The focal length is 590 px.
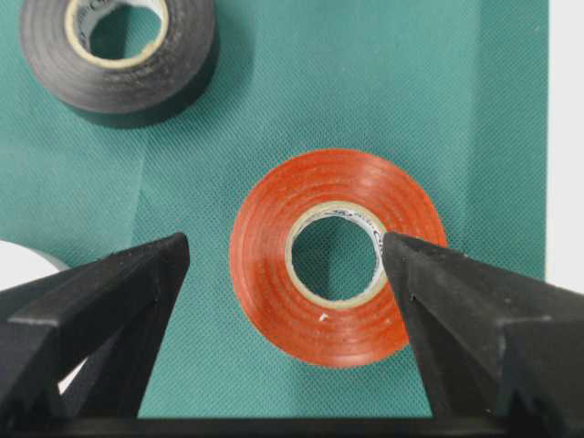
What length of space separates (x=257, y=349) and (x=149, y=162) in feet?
0.259

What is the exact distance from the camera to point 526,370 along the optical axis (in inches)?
3.10

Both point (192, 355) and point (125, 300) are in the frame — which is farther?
point (192, 355)

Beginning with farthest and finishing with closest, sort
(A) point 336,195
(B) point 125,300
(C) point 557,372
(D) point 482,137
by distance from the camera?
1. (D) point 482,137
2. (A) point 336,195
3. (B) point 125,300
4. (C) point 557,372

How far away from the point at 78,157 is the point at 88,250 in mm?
35

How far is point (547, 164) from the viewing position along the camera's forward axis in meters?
0.221

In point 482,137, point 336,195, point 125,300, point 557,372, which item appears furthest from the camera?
point 482,137

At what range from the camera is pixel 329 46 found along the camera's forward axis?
228 mm

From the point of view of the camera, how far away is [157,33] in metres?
0.227

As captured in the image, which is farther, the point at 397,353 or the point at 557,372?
the point at 397,353

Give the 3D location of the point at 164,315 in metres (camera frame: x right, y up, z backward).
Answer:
(-0.029, -0.021, -0.140)

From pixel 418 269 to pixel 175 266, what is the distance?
0.059m

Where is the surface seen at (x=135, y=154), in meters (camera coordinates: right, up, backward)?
(-0.056, 0.027, -0.219)

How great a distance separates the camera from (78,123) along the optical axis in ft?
0.724

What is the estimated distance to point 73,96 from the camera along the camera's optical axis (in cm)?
20.4

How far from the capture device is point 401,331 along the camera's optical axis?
192 millimetres

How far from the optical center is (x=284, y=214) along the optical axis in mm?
199

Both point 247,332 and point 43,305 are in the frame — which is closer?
point 43,305

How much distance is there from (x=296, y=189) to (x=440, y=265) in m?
0.090

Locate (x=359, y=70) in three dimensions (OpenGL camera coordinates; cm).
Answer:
(2.7, 6.0, -22.6)

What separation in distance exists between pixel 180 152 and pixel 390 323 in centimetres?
9.8

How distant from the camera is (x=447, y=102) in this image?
0.737 ft

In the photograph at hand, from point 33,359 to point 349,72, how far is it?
174 mm
